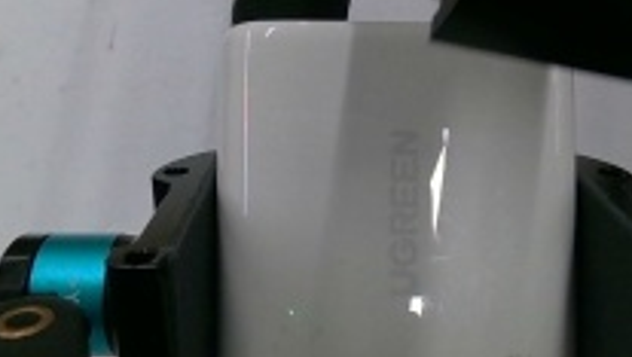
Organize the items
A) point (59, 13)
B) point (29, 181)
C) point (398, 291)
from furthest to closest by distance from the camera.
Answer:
point (59, 13) > point (29, 181) > point (398, 291)

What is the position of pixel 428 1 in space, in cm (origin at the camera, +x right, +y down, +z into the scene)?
(4.9, -7.7, 28.9)

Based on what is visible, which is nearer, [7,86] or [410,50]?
[410,50]

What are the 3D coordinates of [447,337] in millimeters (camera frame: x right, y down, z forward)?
(15, 18, 76)

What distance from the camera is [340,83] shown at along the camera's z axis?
7.8cm

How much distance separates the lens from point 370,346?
0.251ft

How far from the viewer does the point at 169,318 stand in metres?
0.063

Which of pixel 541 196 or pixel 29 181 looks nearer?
pixel 541 196

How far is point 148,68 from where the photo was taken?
28.6cm

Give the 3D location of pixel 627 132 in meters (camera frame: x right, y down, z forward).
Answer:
(0.125, -0.018, 0.264)

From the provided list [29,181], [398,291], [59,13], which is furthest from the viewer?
[59,13]

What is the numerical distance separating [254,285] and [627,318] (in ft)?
0.134

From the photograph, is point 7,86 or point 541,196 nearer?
point 541,196

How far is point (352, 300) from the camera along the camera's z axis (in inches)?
3.01

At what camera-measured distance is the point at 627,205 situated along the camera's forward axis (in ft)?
0.239

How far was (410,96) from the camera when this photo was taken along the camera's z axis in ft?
0.255

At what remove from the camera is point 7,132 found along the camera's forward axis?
0.279 meters

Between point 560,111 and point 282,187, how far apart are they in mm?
34

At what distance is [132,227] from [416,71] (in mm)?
205

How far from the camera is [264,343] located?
0.077 meters
